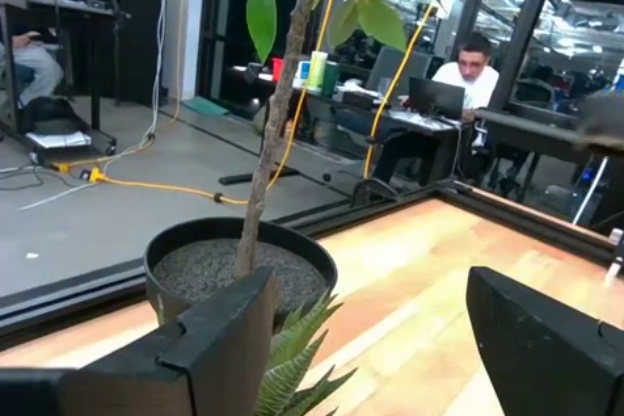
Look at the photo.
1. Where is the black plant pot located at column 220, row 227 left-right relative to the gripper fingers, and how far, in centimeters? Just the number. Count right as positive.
-8.7
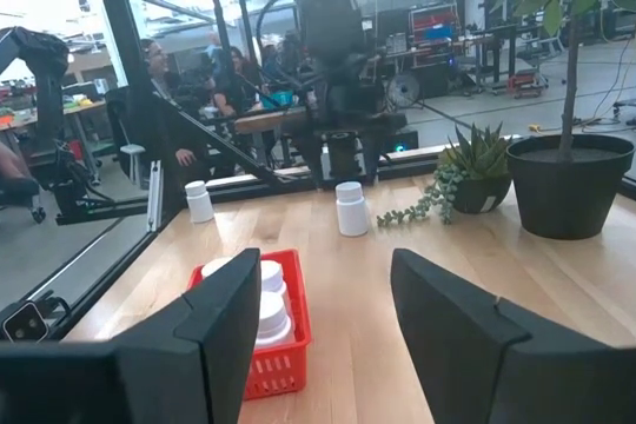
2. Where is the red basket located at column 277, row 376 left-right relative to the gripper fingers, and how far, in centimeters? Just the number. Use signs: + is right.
-2.1
